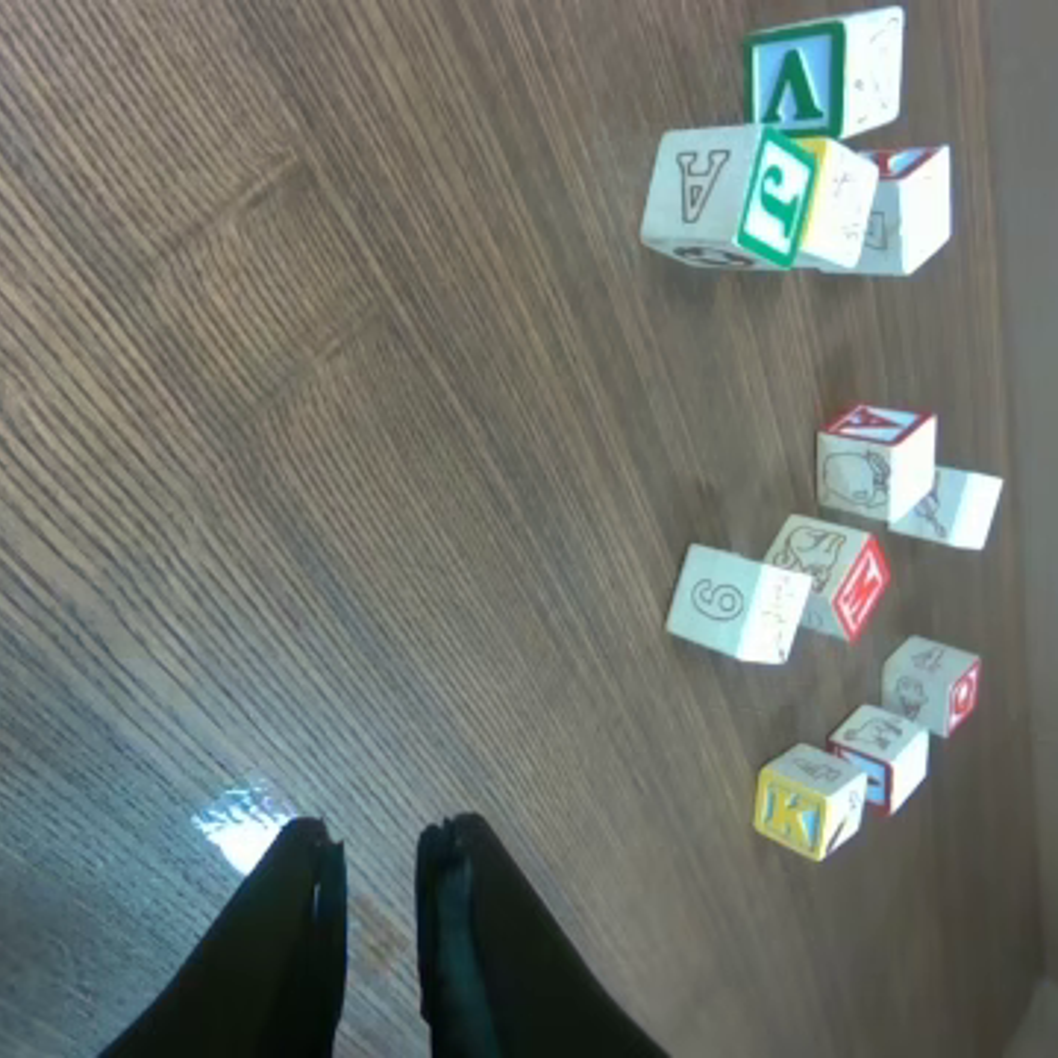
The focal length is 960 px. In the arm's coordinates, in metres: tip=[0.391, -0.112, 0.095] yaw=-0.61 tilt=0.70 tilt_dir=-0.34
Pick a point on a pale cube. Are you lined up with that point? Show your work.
Pale cube: at (877, 739)
Going straight down, the gripper lands at: (20, 584)
Offset right in the picture: about 0.338 m
Offset up in the picture: about -0.138 m
Picture right, in the arm's axes = (cos(yaw), sin(yaw)) = (cos(-0.61), sin(-0.61)) = (0.820, -0.573)
Picture up, in the arm's axes = (-sin(yaw), cos(yaw)) = (0.573, 0.820)
Move = offset right * picture right + offset up * picture up = 0.338 * (0.820, -0.573) + (-0.138) * (0.573, 0.820) = (0.198, -0.307) m
New position = tip + move = (0.391, -0.112) + (0.198, -0.307) = (0.589, -0.419) m
Length of the move = sqrt(0.198^2 + (-0.307)^2) = 0.365 m
Lined up (within 0.02 m)? 0.365 >= 0.02, so no
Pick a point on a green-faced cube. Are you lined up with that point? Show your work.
Green-faced cube: at (733, 174)
Going straight down, the gripper lands at: (20, 584)
Offset right in the picture: about 0.175 m
Offset up in the picture: about 0.078 m
Picture right, in the arm's axes = (cos(yaw), sin(yaw)) = (cos(-0.61), sin(-0.61)) = (0.820, -0.573)
Picture up, in the arm's axes = (-sin(yaw), cos(yaw)) = (0.573, 0.820)
Move = offset right * picture right + offset up * picture up = 0.175 * (0.820, -0.573) + 0.078 * (0.573, 0.820) = (0.188, -0.036) m
New position = tip + move = (0.391, -0.112) + (0.188, -0.036) = (0.579, -0.148) m
Length of the move = sqrt(0.188^2 + (-0.036)^2) = 0.191 m
Lined up (within 0.02 m)? 0.191 >= 0.02, so no
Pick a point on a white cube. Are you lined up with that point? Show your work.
White cube: at (739, 598)
Going straight down, the gripper lands at: (20, 584)
Offset right in the picture: about 0.205 m
Offset up in the picture: about -0.042 m
Picture right, in the arm's axes = (cos(yaw), sin(yaw)) = (cos(-0.61), sin(-0.61)) = (0.820, -0.573)
Picture up, in the arm's axes = (-sin(yaw), cos(yaw)) = (0.573, 0.820)
Move = offset right * picture right + offset up * picture up = 0.205 * (0.820, -0.573) + (-0.042) * (0.573, 0.820) = (0.144, -0.152) m
New position = tip + move = (0.391, -0.112) + (0.144, -0.152) = (0.535, -0.264) m
Length of the move = sqrt(0.144^2 + (-0.152)^2) = 0.209 m
Lined up (within 0.02 m)? 0.209 >= 0.02, so no
